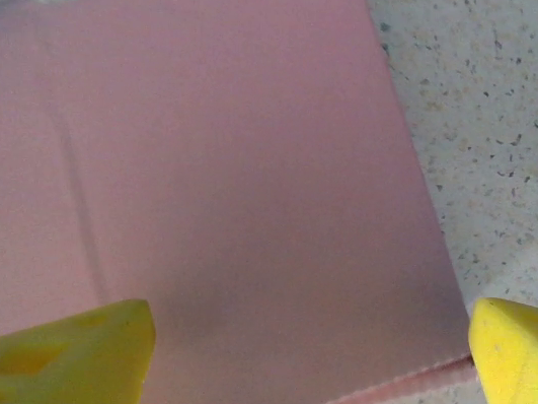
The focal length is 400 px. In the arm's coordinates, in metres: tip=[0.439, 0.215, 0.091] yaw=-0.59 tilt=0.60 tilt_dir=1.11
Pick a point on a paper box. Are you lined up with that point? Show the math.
Paper box: at (233, 157)
Where the gripper would land if lowered vertically: (316, 302)
Gap right in the image ≈ -0.025 m
Gap up in the image ≈ 0.042 m
Image right, in the arm's axes = (cos(yaw), sin(yaw)) = (cos(-0.59), sin(-0.59)) = (0.831, -0.556)
Image up, in the arm's axes = (-sin(yaw), cos(yaw)) = (0.556, 0.831)
Move = gap right × image right + gap up × image up = -0.025 × (0.831, -0.556) + 0.042 × (0.556, 0.831) = (0.003, 0.049) m
New position = tip + move = (0.439, 0.215) + (0.003, 0.049) = (0.442, 0.264) m
Length of the move = √(0.003² + 0.049²) = 0.049 m
Lined up (within 0.02 m)? 0.049 ≥ 0.02, so no
